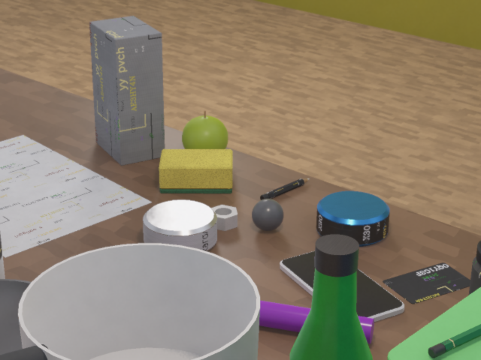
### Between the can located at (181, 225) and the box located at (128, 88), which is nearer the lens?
the can

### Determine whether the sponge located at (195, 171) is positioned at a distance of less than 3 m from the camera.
yes

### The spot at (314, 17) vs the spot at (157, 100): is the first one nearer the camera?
no

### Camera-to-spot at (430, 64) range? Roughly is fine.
3.8 m

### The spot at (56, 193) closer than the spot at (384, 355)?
no

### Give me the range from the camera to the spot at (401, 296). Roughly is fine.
1.1 m

